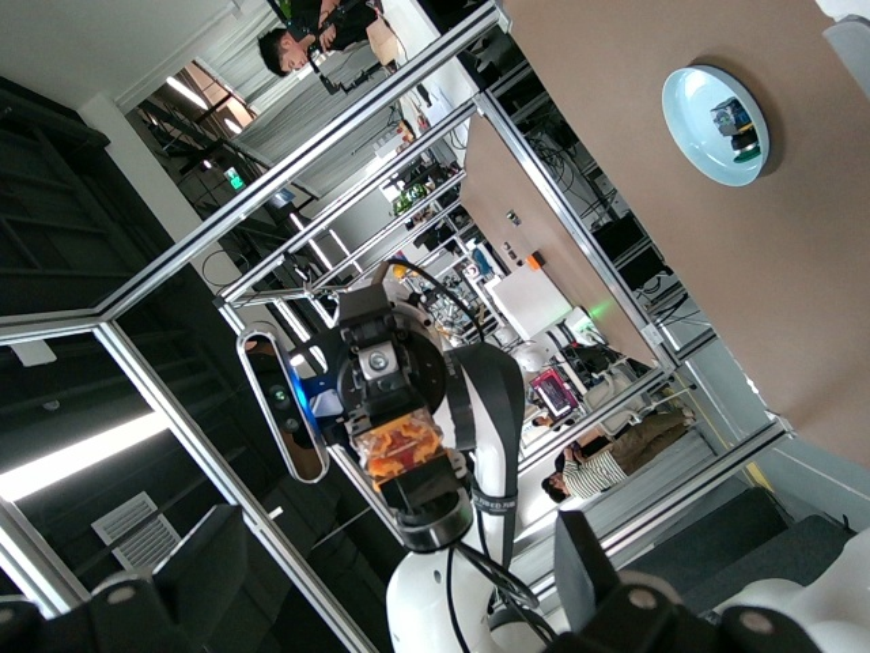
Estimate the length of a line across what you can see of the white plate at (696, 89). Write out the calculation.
True span ≈ 17.9 cm
Opposite edges: (669, 76), (761, 167)
Apparent span = sqrt((761 - 669)^2 + (167 - 76)^2) = 129 px
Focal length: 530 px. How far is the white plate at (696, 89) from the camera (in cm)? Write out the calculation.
Distance = focal length * true span / apparent span = 530 * 17.9 / 129 = 73.5 cm
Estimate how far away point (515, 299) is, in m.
2.729
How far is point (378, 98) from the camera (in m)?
1.158
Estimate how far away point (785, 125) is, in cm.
62.2
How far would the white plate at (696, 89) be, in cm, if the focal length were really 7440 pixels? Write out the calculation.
Distance = focal length * true span / apparent span = 7440 * 17.9 / 129 = 1032.4 cm
